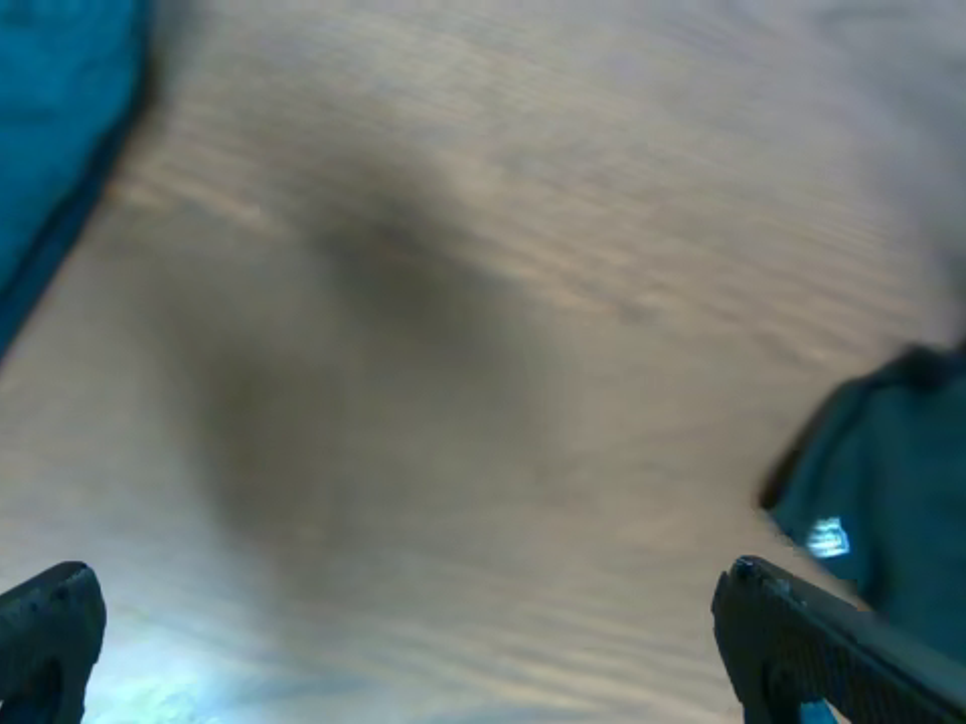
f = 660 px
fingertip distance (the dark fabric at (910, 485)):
36 centimeters.
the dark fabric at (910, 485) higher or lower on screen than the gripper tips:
Higher.
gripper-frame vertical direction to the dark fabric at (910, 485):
Down.
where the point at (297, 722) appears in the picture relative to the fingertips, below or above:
Below.
